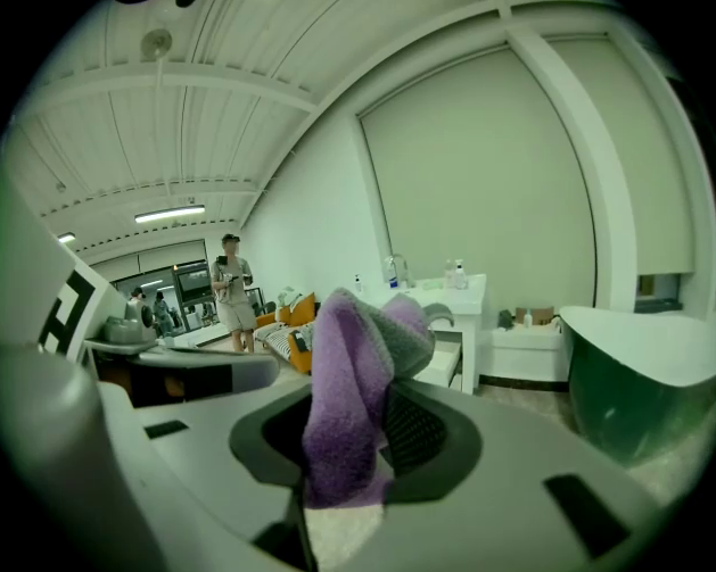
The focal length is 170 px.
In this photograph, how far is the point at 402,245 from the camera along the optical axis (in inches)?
56.54

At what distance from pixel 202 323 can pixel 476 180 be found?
17.875ft

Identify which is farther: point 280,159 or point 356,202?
point 280,159

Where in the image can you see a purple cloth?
[352, 383]

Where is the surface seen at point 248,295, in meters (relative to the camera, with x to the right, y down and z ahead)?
(-2.544, 0.202, 3.616)

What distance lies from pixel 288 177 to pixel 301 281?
1488 millimetres

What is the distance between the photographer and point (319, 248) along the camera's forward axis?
6.335 feet

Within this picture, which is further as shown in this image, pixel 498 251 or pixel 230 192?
pixel 230 192

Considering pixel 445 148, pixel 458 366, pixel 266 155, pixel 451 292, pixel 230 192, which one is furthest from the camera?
pixel 230 192

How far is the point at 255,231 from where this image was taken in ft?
10.963

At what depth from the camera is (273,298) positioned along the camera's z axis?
10.781 ft

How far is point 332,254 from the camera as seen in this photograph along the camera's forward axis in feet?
5.863

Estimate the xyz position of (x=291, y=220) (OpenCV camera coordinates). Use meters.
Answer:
(-0.913, -0.917, 2.219)

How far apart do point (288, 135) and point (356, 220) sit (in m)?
1.505

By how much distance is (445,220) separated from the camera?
1.154 meters

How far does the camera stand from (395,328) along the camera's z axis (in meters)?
0.097

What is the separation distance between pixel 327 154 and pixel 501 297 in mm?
2051

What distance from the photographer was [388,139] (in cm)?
124.9
